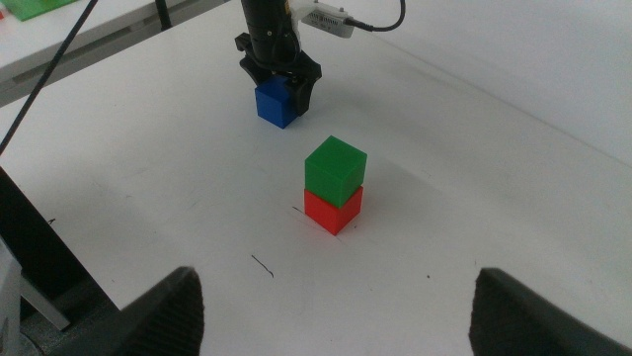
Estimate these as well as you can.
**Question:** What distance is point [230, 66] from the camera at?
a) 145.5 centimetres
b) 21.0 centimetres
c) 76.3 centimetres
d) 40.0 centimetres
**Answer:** c

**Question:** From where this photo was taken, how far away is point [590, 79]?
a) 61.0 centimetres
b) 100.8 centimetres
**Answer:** a

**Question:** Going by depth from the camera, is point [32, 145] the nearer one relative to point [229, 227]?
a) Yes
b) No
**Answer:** b

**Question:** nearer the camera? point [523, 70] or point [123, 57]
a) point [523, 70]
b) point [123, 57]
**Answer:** a

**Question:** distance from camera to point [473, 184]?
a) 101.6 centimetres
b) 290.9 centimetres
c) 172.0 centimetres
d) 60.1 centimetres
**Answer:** d

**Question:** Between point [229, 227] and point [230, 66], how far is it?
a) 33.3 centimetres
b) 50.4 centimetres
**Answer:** a

